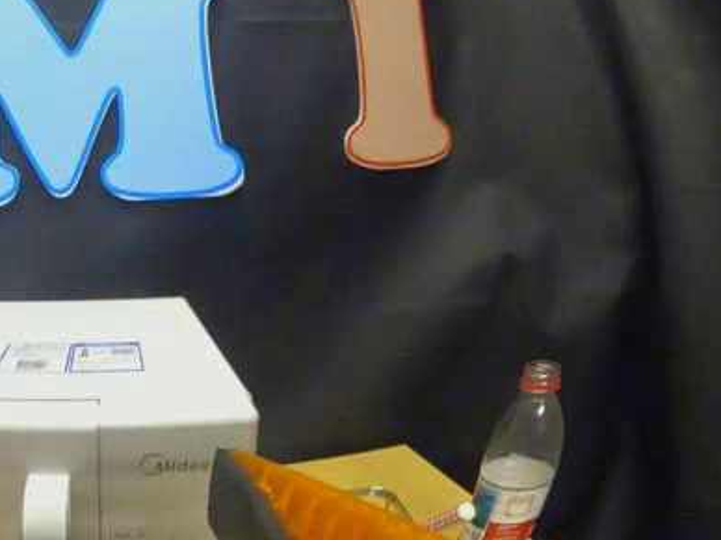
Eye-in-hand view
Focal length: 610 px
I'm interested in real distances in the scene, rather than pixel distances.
Q: Distance of the spot at pixel 380,69 relative to the spot at pixel 114,132?
A: Approximately 31.0 centimeters.
Q: Which object lies further away from the lens, the spot at pixel 487,351 or the spot at pixel 114,132?
A: The spot at pixel 487,351, I'd say.
Q: Find the real distance, not the image one, between the spot at pixel 487,351 and the spot at pixel 387,245.
A: About 20.0 centimeters.
Q: farther from camera: the spot at pixel 446,201 or the spot at pixel 186,450?
A: The spot at pixel 446,201 lies farther out.
Q: Compute the depth of the spot at pixel 430,490 in camera coordinates.
A: Roughly 60.5 centimeters from the viewpoint.
